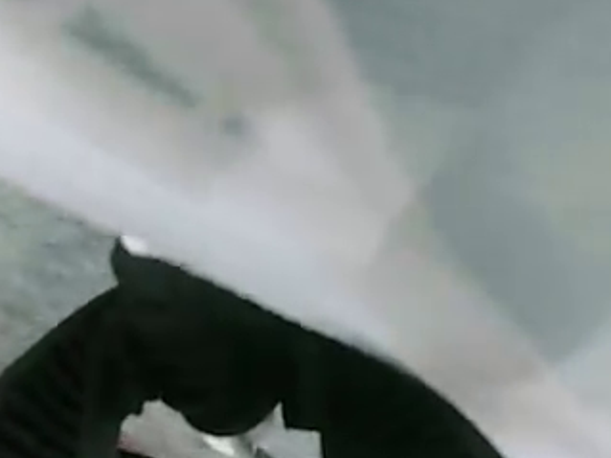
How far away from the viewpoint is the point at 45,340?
0.358 feet

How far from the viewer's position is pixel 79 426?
9.8 centimetres

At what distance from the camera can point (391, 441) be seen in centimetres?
10.1

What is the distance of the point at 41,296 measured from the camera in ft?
0.41

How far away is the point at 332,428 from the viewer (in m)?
0.10

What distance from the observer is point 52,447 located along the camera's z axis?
9.5 centimetres

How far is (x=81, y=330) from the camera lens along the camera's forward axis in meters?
0.11

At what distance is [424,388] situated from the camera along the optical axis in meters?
0.11

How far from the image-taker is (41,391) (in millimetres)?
101

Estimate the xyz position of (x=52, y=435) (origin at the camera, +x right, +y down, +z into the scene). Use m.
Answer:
(-0.028, 0.023, 0.096)
